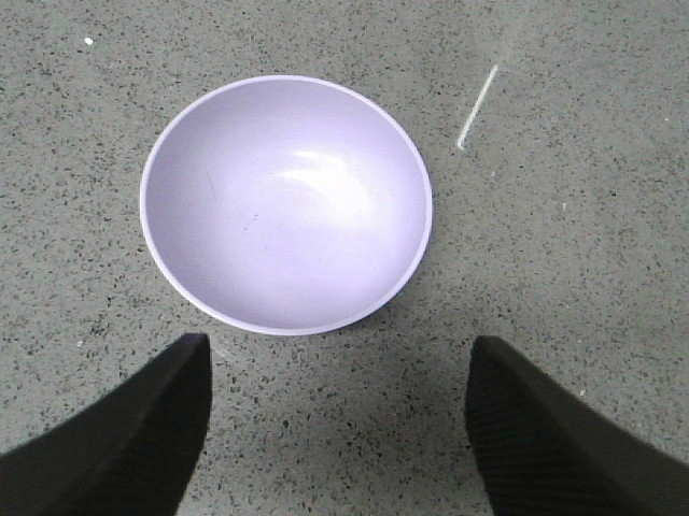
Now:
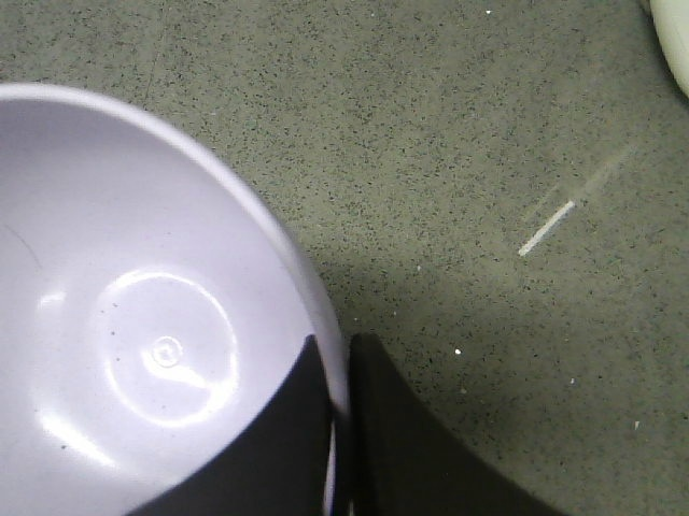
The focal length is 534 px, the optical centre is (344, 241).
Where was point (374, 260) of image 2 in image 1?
hidden
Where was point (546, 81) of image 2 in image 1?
out of view
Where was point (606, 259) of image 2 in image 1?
[517, 61]
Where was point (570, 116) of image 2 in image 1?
out of view
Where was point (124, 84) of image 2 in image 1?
out of view
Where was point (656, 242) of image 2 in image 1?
[566, 41]
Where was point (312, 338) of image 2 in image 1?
on the gripper
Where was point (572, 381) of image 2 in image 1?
[493, 174]
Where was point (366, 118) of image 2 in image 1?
out of view
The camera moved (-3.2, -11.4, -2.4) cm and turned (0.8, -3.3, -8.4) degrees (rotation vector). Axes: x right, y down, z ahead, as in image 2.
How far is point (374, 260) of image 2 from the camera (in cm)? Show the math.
Match in image 1: hidden, so can't triangulate
Depth ≈ 36.6 cm
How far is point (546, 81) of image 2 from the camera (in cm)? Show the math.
Match in image 1: out of view, so can't triangulate
Depth ≈ 45.4 cm
